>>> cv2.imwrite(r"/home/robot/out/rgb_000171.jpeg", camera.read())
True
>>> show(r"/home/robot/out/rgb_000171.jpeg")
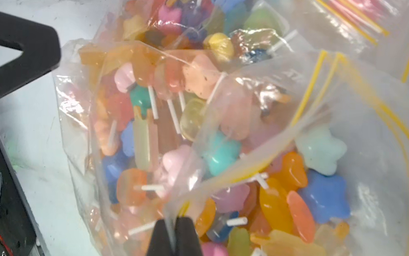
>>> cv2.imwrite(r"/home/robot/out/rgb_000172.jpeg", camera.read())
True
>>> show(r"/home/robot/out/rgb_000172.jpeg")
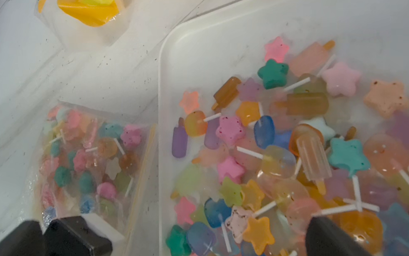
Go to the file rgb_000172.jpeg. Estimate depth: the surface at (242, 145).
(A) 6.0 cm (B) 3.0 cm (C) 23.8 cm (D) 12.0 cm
C

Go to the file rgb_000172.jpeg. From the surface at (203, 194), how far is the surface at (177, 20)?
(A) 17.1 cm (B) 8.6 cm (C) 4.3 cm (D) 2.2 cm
A

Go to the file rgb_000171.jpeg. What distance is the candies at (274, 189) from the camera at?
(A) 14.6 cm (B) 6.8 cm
A

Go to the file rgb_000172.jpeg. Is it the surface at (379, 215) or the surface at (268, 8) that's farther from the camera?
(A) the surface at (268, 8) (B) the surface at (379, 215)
A

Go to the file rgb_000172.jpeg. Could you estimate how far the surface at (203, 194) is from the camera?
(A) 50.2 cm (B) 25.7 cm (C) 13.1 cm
B

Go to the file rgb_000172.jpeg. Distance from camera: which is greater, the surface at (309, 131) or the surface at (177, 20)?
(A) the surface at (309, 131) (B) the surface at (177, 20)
B

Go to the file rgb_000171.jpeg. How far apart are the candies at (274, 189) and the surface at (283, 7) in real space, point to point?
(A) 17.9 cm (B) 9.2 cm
B

